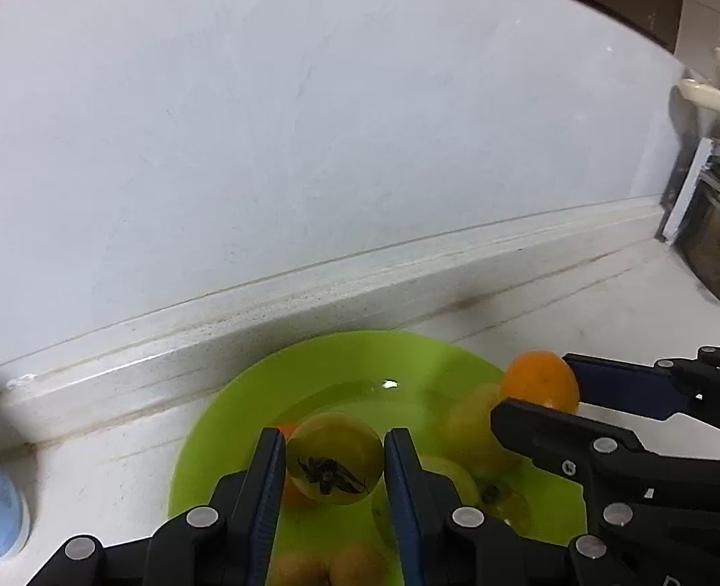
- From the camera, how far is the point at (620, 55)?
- The depth is 254 mm.
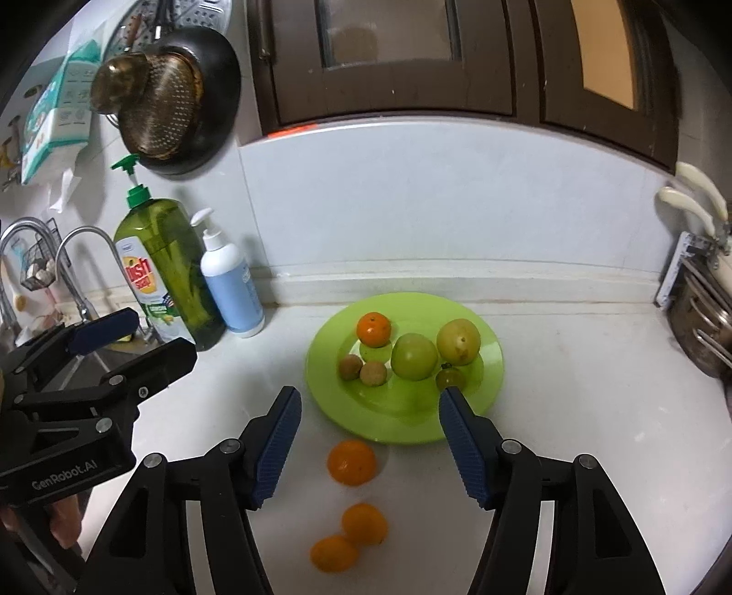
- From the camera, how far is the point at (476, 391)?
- The depth is 262 mm.
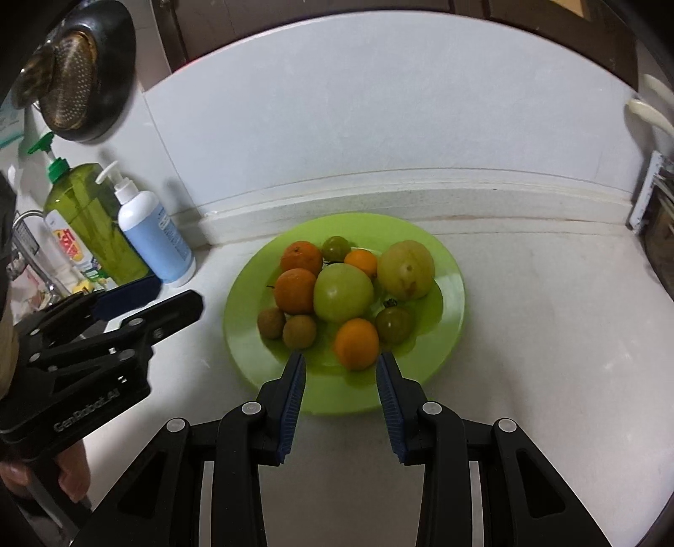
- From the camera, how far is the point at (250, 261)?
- The depth is 273 mm.
